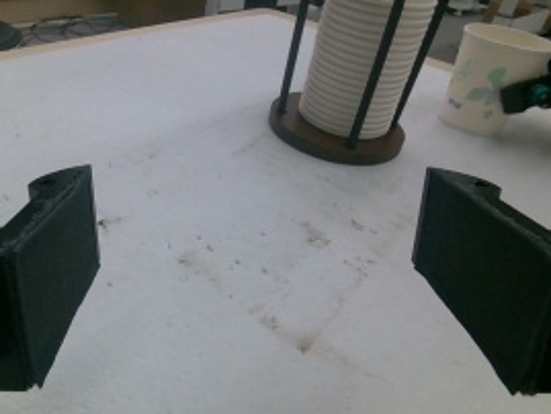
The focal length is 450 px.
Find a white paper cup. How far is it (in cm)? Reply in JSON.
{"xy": [504, 56], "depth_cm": 35.8}
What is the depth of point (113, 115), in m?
0.34
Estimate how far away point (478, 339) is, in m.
0.09
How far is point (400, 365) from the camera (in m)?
0.18
